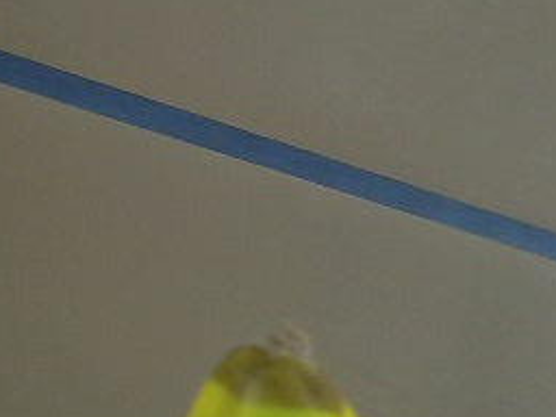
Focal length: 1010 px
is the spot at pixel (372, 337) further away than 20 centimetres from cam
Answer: Yes.
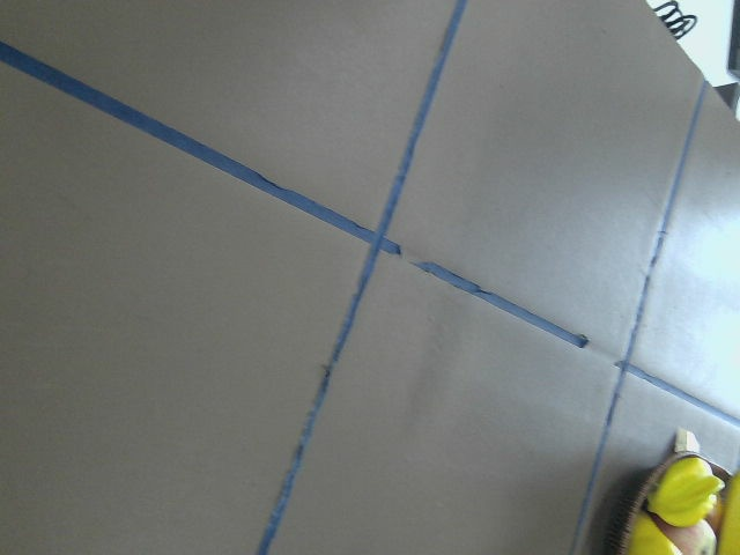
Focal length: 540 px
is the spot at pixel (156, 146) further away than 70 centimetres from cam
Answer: No.
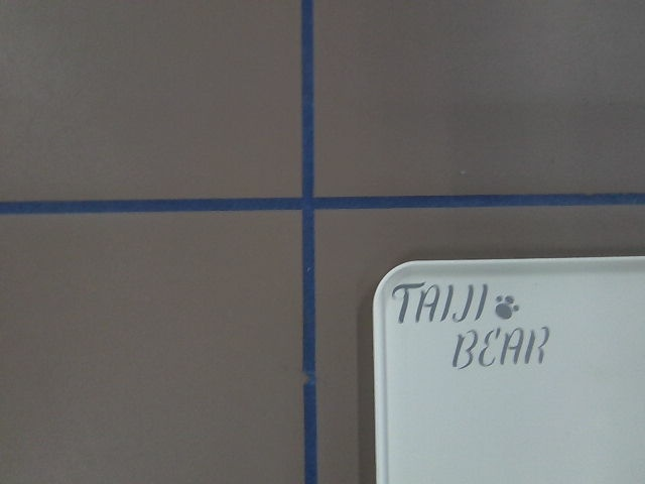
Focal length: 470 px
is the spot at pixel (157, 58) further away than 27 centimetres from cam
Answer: Yes.
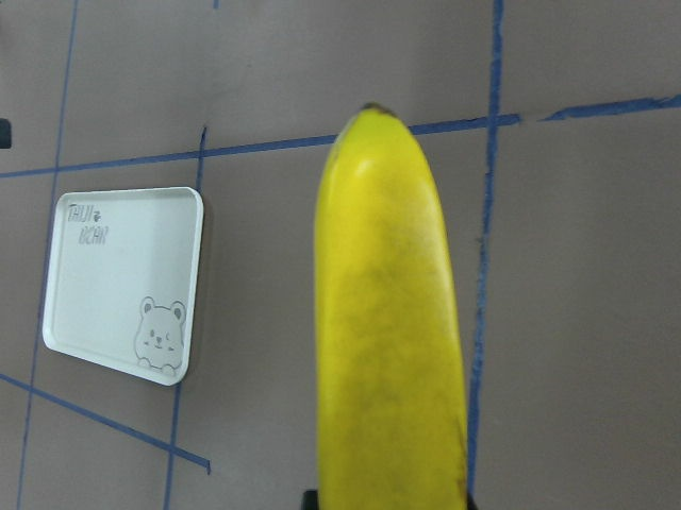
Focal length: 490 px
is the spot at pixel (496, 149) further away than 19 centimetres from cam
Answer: Yes.
